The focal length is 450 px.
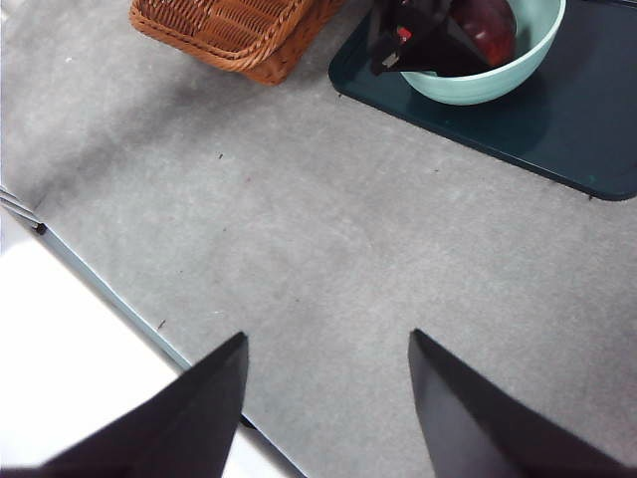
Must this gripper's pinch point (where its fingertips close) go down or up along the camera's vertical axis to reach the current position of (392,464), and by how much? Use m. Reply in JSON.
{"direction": "down", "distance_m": 0.108}

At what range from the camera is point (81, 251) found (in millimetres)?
425

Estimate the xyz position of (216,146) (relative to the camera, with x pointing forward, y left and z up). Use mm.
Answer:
(421, 103, 85)

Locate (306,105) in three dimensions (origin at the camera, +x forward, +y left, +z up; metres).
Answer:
(0.406, 0.018, 0.120)

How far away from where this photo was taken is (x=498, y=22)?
0.302 metres

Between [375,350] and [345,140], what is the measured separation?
0.174 m

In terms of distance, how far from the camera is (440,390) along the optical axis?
0.309ft

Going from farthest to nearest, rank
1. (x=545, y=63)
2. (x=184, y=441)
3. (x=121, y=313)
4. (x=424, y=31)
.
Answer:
(x=121, y=313) > (x=545, y=63) > (x=424, y=31) > (x=184, y=441)

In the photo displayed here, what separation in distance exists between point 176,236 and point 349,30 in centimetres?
24.9

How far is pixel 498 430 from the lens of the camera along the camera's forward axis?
7.4 cm

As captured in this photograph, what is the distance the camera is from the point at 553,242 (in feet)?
0.962

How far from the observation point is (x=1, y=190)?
494 mm

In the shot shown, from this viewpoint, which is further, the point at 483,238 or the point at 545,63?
the point at 545,63

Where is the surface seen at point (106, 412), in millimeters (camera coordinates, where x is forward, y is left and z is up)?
(349, 171, -136)

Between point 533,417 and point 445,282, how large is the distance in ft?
0.760

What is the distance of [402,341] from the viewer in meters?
0.300

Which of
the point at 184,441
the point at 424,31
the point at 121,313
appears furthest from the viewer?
the point at 121,313

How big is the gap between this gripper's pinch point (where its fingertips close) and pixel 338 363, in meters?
0.193

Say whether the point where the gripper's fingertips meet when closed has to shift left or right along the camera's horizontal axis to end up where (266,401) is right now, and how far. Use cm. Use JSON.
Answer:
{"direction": "left", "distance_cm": 4.3}

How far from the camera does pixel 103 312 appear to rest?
392 millimetres

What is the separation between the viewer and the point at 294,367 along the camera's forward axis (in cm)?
31.6

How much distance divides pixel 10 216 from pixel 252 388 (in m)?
0.346

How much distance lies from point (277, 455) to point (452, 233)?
0.192m

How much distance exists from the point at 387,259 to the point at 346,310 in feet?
0.154

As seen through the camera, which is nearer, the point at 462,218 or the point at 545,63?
the point at 462,218

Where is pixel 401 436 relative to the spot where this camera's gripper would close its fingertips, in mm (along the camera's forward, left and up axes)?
(155, -45, -93)

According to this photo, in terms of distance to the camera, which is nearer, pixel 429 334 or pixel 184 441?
pixel 184 441
